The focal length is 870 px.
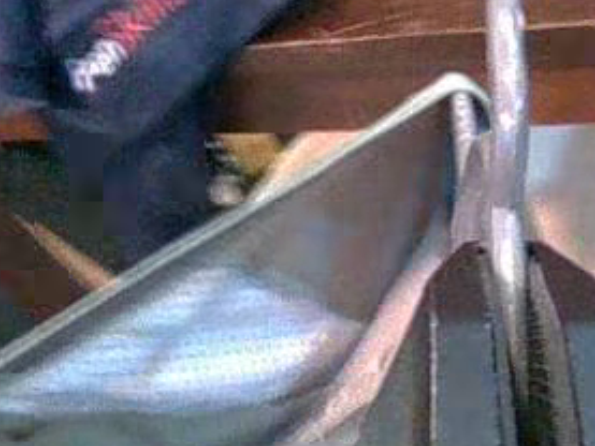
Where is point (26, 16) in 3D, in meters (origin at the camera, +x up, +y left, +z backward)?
(0.096, 0.124, -0.414)

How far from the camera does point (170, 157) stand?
465 mm

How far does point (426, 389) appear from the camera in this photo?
0.254ft

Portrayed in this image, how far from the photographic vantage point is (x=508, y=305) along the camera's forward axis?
90 mm

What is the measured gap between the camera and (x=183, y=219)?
1.638 ft

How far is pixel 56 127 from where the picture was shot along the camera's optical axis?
18.92 inches

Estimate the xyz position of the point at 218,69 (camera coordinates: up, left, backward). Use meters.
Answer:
(0.073, 0.037, -0.418)

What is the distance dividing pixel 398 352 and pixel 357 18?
1.115ft

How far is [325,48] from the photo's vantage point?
404 millimetres

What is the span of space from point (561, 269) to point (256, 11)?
13.34 inches

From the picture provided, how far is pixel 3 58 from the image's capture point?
0.42m

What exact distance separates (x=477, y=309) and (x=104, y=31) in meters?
0.36

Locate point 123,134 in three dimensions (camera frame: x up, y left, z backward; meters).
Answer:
(0.045, 0.086, -0.447)

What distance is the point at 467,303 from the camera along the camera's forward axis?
0.09 metres

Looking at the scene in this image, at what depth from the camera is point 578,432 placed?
7.1cm
